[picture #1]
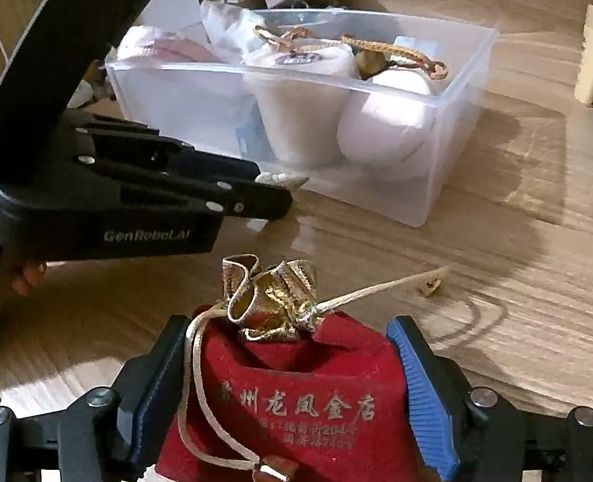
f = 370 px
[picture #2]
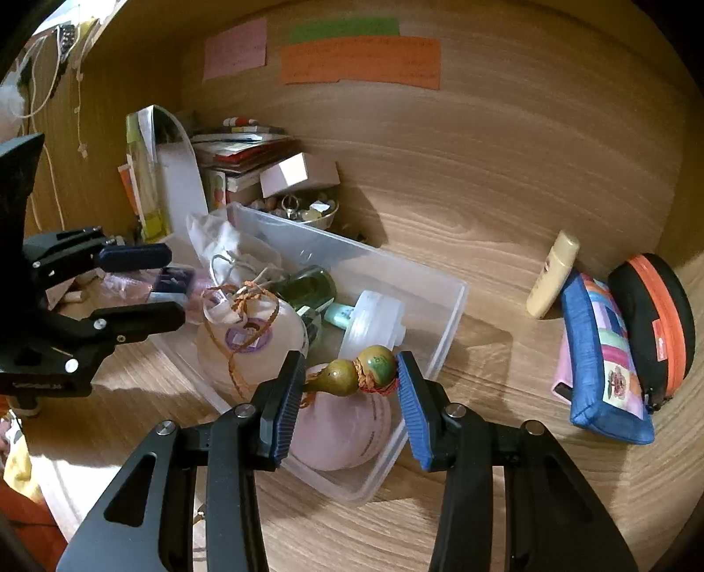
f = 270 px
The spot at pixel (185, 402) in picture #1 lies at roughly 9.3 cm from the camera.
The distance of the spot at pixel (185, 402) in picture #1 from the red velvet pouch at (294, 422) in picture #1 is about 3.0 cm.
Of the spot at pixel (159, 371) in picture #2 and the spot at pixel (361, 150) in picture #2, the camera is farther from the spot at pixel (361, 150) in picture #2.
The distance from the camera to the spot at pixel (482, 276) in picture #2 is 31.4 cm.
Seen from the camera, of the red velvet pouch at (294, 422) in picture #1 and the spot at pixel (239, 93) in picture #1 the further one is the spot at pixel (239, 93) in picture #1.
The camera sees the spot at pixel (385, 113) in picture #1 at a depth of 15.0 cm.
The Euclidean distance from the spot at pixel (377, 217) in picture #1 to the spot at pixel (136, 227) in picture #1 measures 12.5 cm.
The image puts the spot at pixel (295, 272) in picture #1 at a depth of 11.4 cm.
